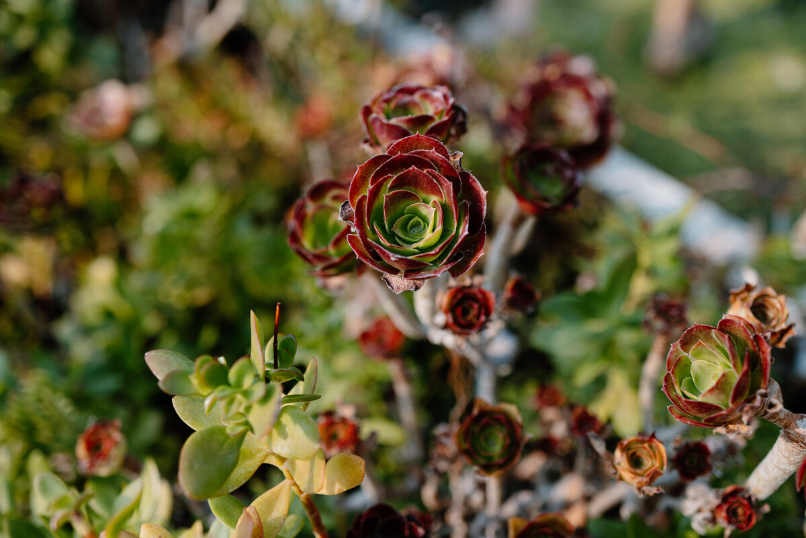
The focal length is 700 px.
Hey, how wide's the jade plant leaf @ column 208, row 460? about 27 mm
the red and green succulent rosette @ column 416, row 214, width about 74 mm
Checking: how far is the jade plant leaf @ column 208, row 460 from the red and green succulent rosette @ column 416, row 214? about 164 mm
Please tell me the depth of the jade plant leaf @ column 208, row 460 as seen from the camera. about 348 mm
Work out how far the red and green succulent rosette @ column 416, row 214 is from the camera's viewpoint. about 372 mm
